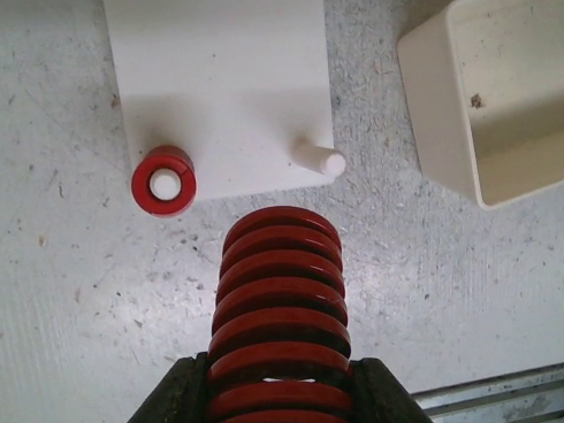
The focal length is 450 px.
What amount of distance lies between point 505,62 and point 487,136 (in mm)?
49

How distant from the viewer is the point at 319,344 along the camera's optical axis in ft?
0.298

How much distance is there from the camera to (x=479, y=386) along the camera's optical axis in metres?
0.353

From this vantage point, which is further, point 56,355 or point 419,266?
point 419,266

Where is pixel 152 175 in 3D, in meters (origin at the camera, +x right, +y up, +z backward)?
(-0.059, 0.016, -0.204)

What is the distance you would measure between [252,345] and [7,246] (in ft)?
0.768

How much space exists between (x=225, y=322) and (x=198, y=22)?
7.90 inches

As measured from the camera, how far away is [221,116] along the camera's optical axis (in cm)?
25.9

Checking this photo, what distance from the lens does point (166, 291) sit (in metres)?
0.285

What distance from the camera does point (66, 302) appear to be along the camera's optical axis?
273mm

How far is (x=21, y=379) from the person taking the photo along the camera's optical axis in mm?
276

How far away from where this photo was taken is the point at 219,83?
0.255m

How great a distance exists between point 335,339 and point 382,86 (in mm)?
232

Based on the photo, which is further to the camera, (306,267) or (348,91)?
(348,91)

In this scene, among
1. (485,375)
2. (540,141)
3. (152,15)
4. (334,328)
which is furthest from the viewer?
(485,375)

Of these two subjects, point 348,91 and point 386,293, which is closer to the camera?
point 348,91

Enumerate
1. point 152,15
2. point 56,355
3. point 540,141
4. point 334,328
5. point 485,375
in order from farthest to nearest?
point 485,375 → point 540,141 → point 56,355 → point 152,15 → point 334,328

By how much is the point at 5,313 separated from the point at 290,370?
0.251 meters

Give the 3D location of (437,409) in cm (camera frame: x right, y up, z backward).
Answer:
(12.3, -15.6, -34.7)

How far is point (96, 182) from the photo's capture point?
264mm

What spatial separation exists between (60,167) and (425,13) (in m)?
0.242

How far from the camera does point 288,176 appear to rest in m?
0.273

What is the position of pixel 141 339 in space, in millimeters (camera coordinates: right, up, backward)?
(-91, -83, -288)
